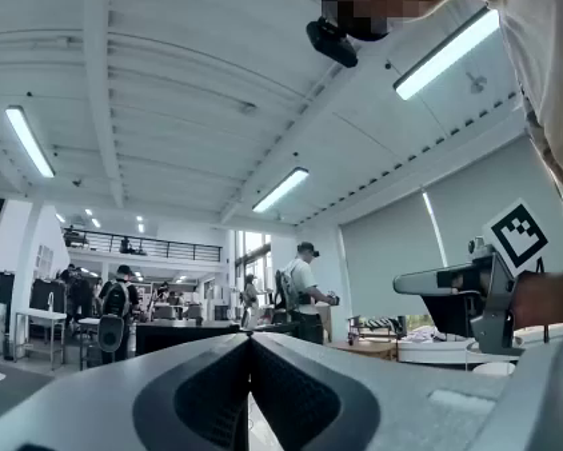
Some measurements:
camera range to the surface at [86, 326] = 192.2 centimeters
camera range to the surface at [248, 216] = 428.3 centimeters
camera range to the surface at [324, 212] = 424.2 centimeters
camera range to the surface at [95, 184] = 242.2 centimeters
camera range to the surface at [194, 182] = 287.9 centimeters
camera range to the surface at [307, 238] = 461.6 centimeters
